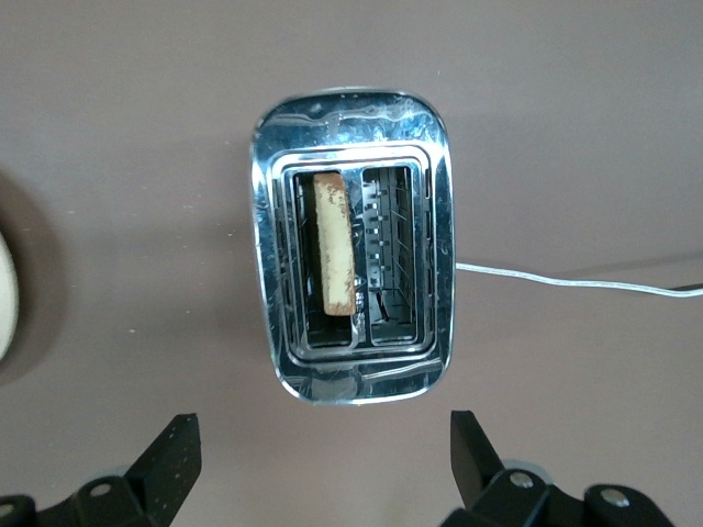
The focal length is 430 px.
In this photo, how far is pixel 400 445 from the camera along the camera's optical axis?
0.57 m

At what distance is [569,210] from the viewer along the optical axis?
1.667 feet

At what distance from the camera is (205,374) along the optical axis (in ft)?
1.75

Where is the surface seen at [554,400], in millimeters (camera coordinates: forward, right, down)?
(562, 266, 180)

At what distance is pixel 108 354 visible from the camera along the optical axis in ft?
1.71

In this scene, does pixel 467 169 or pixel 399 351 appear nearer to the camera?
pixel 399 351

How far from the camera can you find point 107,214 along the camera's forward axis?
1.597 ft

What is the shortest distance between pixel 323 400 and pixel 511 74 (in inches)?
15.84

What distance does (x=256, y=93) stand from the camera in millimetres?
466

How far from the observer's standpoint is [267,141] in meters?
0.30

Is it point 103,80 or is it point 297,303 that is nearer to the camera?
point 297,303

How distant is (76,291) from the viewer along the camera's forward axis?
1.654ft

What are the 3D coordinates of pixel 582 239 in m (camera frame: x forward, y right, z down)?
(0.517, 0.279, -0.031)

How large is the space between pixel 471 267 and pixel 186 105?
37.7 cm

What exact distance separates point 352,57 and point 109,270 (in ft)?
1.22

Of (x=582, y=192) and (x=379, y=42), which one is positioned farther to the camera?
(x=582, y=192)

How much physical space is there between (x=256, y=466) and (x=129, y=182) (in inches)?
15.45

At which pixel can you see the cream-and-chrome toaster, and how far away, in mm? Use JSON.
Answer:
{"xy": [354, 244], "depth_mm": 326}
